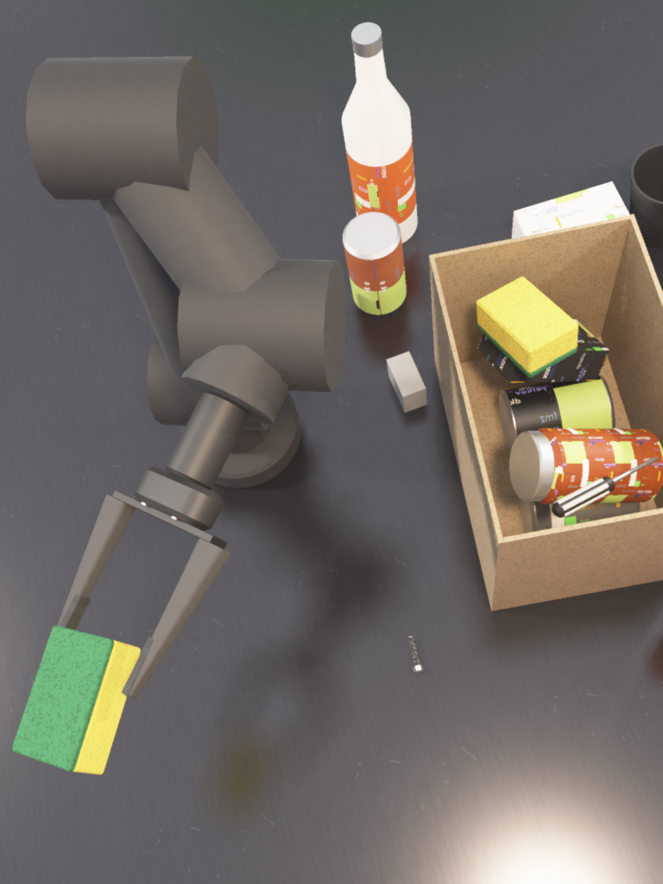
What distance is the screwdriver at (591, 492) from the camera at?
A. 71.8in
B. 33.0in
C. 156.0in
D. 339.0in
Answer: B.
Find the distance between pixel (169, 577) and the camera.
A. 98.4in
B. 152.4in
C. 41.0in
D. 63.5in
Answer: C.
Roughly how far is the bolt at (415, 656) from the screwdriver at (591, 492) in the actual scene?
A. 91.5in
B. 10.2in
C. 21.3in
D. 44.1in
Answer: B.
Which is farther away in this picture, the bolt at (415, 656) or pixel (252, 295)?
A. the bolt at (415, 656)
B. pixel (252, 295)
Answer: A.
Depth to the can at (375, 262), please.
A. 41.3in
B. 25.7in
C. 66.6in
Answer: A.
